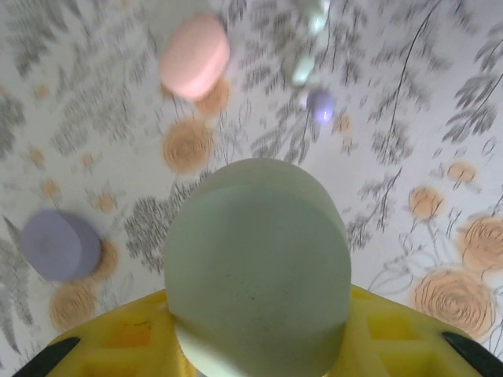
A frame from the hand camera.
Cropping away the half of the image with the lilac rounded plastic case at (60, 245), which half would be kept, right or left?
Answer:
right
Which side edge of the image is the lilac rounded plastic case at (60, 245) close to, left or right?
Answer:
left
